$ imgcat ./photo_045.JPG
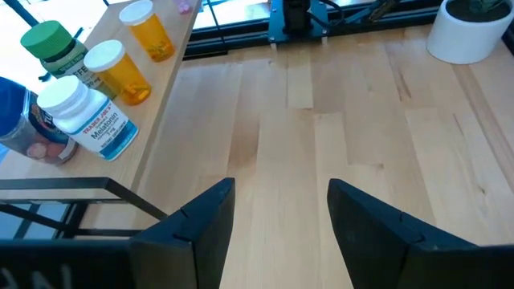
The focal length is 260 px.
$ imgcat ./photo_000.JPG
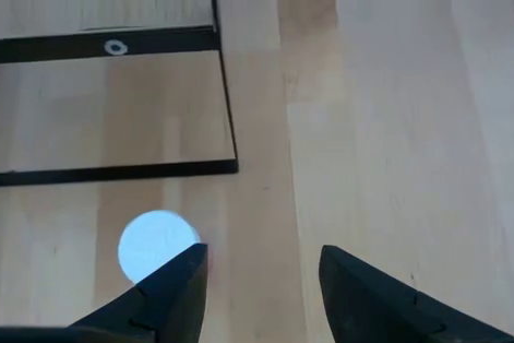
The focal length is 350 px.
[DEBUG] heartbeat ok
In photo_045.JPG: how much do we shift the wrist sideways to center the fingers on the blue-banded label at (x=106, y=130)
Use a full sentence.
The sideways correction needed to align the end effector with the blue-banded label at (x=106, y=130) is 16.1 centimetres to the left.

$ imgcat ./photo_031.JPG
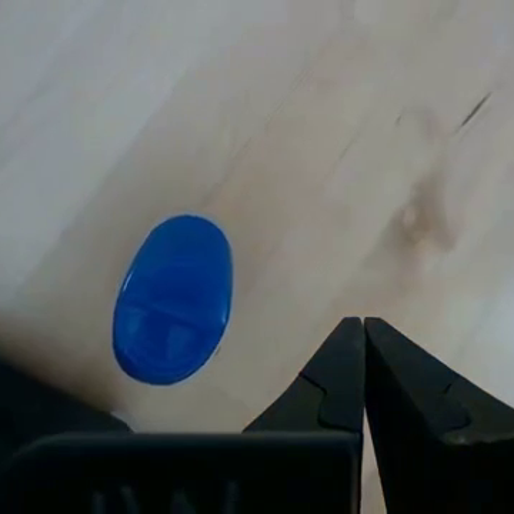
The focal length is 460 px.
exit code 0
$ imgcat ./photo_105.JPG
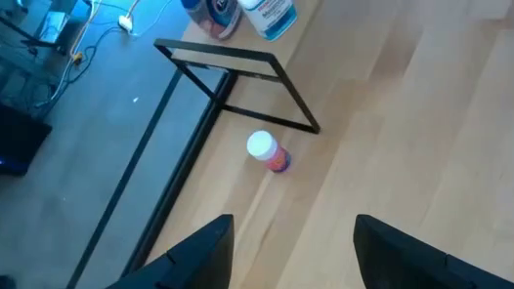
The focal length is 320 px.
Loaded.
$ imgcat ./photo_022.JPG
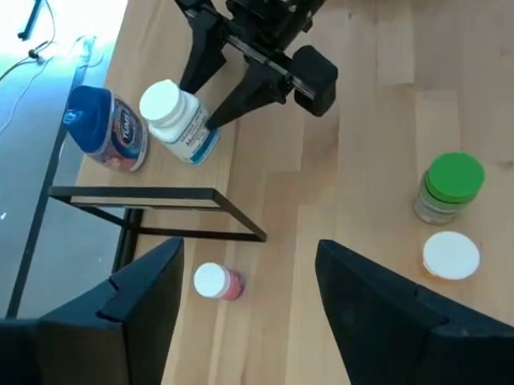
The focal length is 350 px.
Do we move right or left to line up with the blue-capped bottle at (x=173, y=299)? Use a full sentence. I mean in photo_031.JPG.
Relative to the gripper, the blue-capped bottle at (x=173, y=299) is on the left.

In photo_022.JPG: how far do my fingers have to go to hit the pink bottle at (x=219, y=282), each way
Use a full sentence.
The fingertips will meet the pink bottle at (x=219, y=282) after a gripper-frame move of 1.2 centimetres to the left, 16.6 centimetres down and 23.0 centimetres forward.

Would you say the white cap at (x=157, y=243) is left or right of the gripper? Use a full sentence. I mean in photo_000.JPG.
Aligning the TCP with the white cap at (x=157, y=243) requires a shift to the left.

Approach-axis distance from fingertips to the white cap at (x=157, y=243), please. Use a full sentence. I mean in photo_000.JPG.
Along the gripper's pointing direction, the white cap at (x=157, y=243) lies ahead of the fingertips by 5.4 centimetres.

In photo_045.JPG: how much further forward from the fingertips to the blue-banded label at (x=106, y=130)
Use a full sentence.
The fingertips would draw level with the blue-banded label at (x=106, y=130) after a forward move of 14.8 centimetres.

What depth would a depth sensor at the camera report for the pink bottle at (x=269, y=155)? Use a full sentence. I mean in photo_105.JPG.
The scene depth at the pink bottle at (x=269, y=155) is 43.4 centimetres.

